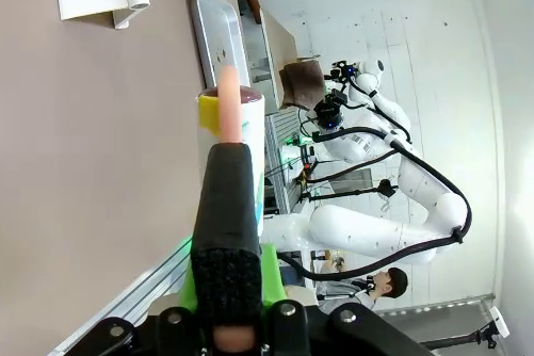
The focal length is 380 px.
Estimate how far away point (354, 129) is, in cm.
117.9
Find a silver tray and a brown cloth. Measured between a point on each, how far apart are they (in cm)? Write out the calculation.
Silver tray: at (214, 15), depth ≈ 95.9 cm
Brown cloth: at (302, 78), depth ≈ 102.5 cm
Gap across the image ≈ 28.5 cm
Depth gap = 102.5 - 95.9 = 6.6 cm
Straight-line distance = √(gap across the image² + depth gap²) = √(28.5² + 6.6²) = 29.3 cm
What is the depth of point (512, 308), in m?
2.985
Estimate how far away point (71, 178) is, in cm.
41.5
